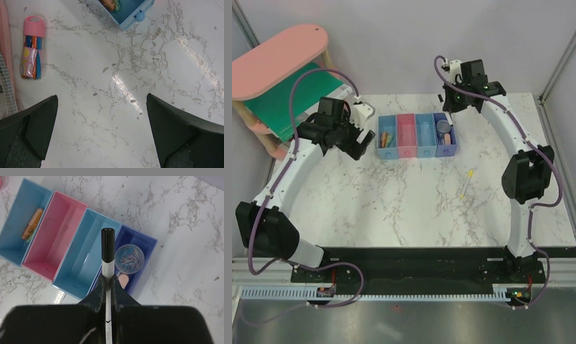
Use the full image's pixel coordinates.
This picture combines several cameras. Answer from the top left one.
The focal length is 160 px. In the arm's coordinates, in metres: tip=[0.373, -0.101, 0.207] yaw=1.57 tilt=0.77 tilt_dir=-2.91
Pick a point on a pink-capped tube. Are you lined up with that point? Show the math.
Pink-capped tube: pixel (32, 47)
Where the gripper would land if it went straight down: (121, 75)
Error right in the picture ≈ -0.181 m
Error up in the picture ≈ 0.060 m
Picture right, in the arm's axes = (cos(yaw), sin(yaw)) = (cos(1.57), sin(1.57)) = (0.001, 1.000)
Picture up, in the arm's axes = (-sin(yaw), cos(yaw)) = (-1.000, 0.001)
Move = error right · picture right + error up · picture up = -0.181 · (0.001, 1.000) + 0.060 · (-1.000, 0.001) = (-0.060, -0.181) m
Target = tip + move = (0.373, -0.101) + (-0.060, -0.181) = (0.313, -0.282) m
Length of the move = √((-0.060)² + (-0.181)²) = 0.191 m
Lined up (within 0.02 m)? 0.191 ≥ 0.02, so no
